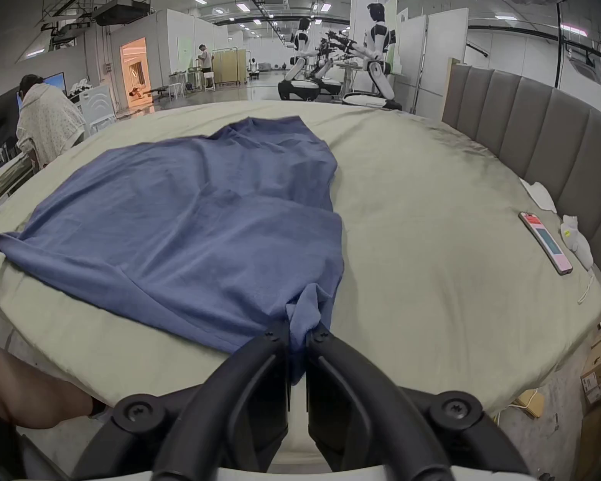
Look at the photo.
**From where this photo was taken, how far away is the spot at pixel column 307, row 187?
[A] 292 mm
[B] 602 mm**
A

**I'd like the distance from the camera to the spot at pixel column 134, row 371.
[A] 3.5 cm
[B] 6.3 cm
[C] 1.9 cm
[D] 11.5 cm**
D

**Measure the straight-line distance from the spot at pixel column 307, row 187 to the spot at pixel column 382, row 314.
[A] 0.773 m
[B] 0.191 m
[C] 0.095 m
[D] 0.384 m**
B

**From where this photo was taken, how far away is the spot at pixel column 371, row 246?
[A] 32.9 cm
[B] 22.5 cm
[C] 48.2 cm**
B

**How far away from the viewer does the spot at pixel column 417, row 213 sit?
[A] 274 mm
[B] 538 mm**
A

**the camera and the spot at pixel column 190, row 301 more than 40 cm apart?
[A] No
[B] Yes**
A

